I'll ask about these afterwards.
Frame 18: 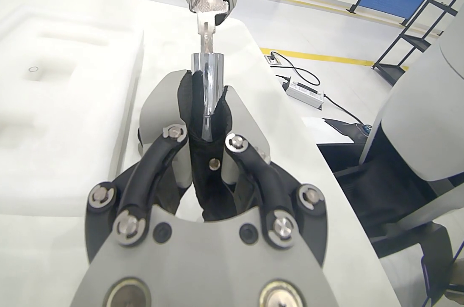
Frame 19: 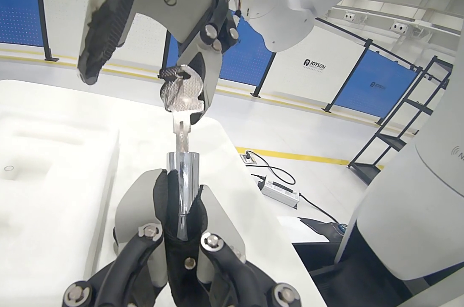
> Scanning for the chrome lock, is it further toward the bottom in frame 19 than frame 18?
Yes
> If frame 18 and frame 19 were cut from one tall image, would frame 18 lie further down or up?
Down
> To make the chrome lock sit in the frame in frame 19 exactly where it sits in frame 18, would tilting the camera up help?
No
